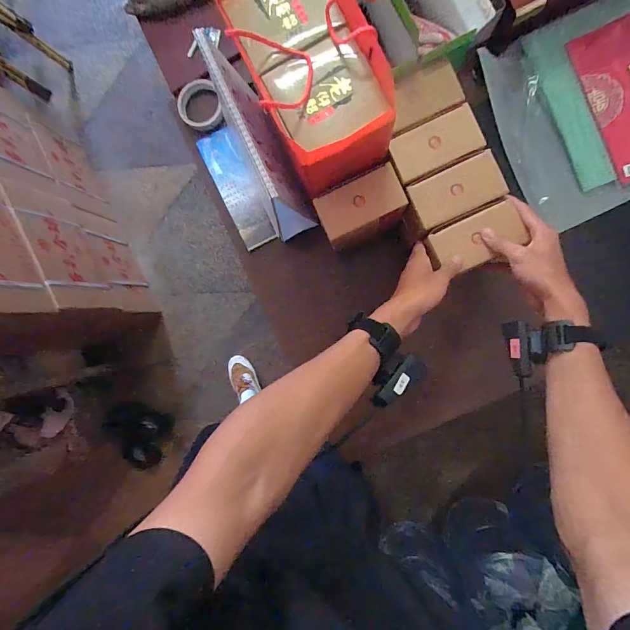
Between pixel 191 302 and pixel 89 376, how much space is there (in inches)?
17.27

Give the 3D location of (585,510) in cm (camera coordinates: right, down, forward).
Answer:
(23.7, 17.1, 31.3)

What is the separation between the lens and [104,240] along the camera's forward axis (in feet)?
4.103

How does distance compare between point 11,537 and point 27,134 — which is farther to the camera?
point 11,537

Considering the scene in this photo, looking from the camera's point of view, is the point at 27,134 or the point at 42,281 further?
the point at 27,134

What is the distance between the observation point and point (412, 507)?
661 millimetres

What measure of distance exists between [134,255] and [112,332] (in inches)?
12.48

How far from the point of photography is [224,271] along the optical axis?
4.619 ft

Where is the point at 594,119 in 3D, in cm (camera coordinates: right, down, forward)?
(47.7, -33.5, 61.0)

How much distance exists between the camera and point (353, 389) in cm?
35.9

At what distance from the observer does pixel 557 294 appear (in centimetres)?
41.4

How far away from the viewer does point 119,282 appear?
1.246m

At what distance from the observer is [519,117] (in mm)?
609

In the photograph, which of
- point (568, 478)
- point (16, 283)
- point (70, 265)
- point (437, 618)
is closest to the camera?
point (437, 618)

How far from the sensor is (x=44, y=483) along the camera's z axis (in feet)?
4.419

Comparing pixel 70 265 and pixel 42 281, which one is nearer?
pixel 42 281

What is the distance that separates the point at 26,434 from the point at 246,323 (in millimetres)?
837

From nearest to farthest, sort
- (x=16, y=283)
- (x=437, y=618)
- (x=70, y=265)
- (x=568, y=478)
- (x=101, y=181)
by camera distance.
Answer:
(x=437, y=618), (x=568, y=478), (x=16, y=283), (x=70, y=265), (x=101, y=181)

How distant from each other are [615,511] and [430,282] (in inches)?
10.86

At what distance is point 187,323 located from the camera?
1417mm

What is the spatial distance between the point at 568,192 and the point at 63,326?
4.461ft

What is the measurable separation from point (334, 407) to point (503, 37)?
67.8 cm

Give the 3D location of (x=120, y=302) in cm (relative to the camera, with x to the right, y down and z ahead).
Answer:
(-67.6, -4.3, 124.1)
